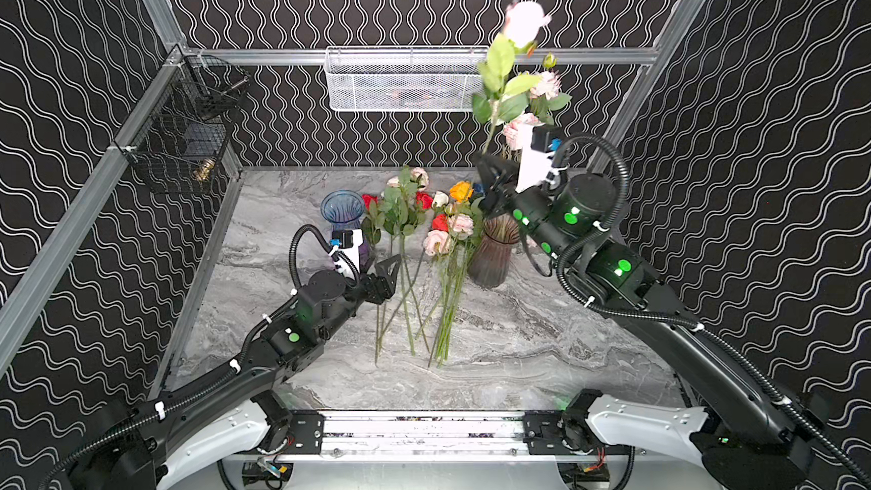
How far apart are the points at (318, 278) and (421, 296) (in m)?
0.428
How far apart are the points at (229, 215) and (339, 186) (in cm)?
33.5
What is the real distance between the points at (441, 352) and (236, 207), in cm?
72.3
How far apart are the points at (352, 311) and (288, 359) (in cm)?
13.6
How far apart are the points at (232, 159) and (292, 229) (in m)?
0.332
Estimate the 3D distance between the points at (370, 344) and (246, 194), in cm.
60.8
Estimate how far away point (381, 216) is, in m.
1.071
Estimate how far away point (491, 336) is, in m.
0.887
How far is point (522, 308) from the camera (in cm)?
93.1
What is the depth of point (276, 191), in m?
1.166
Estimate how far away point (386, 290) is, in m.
0.672
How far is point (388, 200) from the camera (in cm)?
110.4
